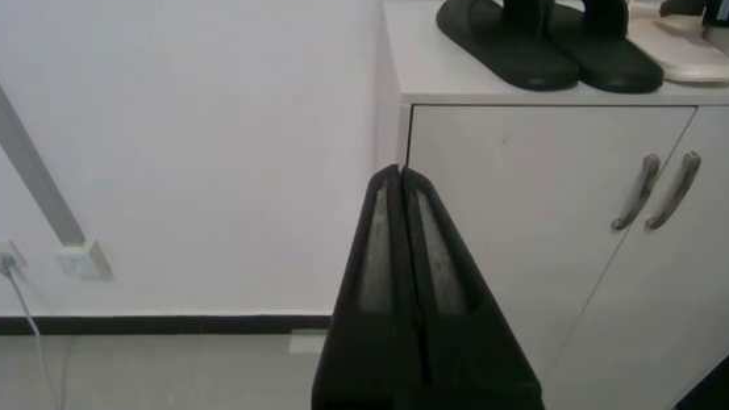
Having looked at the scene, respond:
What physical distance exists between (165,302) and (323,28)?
634 mm

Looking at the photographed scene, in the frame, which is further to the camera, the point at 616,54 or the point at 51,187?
the point at 51,187

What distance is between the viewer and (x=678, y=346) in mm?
560

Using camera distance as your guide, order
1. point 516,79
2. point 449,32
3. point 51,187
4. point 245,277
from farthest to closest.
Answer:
1. point 245,277
2. point 51,187
3. point 449,32
4. point 516,79

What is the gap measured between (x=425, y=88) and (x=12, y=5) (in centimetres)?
51.9

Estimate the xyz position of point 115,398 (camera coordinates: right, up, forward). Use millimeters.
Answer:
(-482, -374, 817)

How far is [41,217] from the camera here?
696 millimetres

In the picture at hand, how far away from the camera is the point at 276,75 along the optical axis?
56.0 cm

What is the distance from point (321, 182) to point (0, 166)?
1.576 ft

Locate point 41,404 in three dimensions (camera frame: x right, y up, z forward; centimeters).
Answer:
(-61.6, -38.0, 80.6)

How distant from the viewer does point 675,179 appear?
14.66 inches

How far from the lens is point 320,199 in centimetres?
69.5

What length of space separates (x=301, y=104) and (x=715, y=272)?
53.0cm

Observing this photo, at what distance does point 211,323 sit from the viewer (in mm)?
890

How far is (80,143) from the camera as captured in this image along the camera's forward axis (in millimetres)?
611

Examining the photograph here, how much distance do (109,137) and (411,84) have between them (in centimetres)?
49.8

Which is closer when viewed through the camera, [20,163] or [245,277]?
[20,163]

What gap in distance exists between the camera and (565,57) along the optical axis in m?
0.336

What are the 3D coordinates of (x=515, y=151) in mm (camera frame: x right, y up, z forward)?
(120, 43, 341)

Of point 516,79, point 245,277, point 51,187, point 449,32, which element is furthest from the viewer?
point 245,277

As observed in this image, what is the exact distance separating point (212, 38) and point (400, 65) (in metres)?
0.305

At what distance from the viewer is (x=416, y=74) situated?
326mm
